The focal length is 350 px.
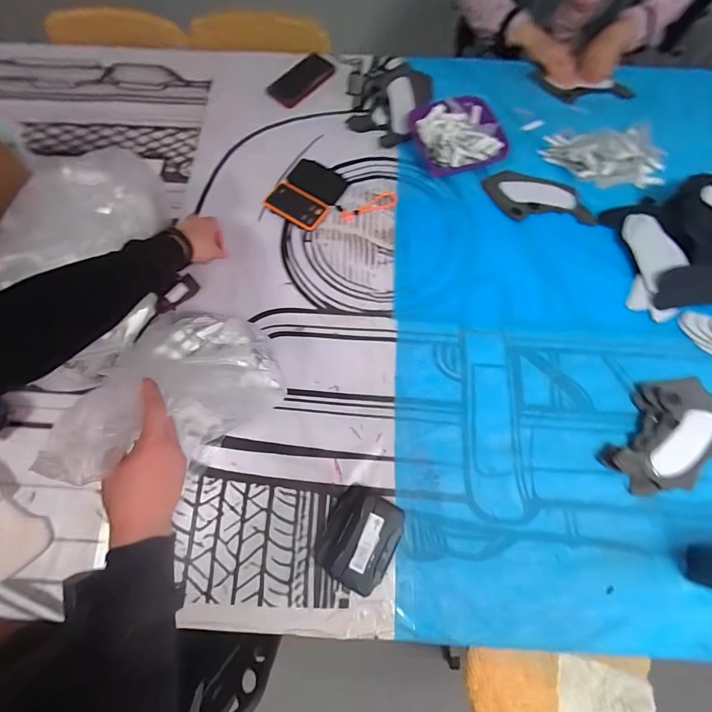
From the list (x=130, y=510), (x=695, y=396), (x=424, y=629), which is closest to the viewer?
(x=130, y=510)

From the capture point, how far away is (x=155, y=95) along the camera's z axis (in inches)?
36.19

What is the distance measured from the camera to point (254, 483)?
1.856ft

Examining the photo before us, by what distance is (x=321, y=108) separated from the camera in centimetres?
84.6

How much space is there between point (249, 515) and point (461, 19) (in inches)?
60.68

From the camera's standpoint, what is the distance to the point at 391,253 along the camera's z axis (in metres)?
0.70

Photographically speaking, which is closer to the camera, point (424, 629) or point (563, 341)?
point (424, 629)

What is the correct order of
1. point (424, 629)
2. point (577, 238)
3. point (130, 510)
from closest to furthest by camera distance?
point (130, 510) < point (424, 629) < point (577, 238)

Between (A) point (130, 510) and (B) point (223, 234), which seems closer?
(A) point (130, 510)

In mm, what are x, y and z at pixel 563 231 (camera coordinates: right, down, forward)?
(419, -252, 715)

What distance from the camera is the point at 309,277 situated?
69.7 centimetres

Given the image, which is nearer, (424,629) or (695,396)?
(424,629)

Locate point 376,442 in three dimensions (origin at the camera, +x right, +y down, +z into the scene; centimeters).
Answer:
(3.4, 14.2, 58.2)

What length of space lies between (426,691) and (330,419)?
3.334ft

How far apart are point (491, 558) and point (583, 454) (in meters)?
0.23

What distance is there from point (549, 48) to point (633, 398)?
3.537 ft

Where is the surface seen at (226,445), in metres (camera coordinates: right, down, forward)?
(-0.213, 0.148, 0.585)

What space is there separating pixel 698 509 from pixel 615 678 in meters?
0.47

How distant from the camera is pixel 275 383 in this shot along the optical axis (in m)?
0.55

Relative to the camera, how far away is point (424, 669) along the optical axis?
3.517 feet

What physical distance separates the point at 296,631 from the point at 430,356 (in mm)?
463

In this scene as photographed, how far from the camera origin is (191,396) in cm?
44.2

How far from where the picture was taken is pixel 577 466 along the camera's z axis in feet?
1.88
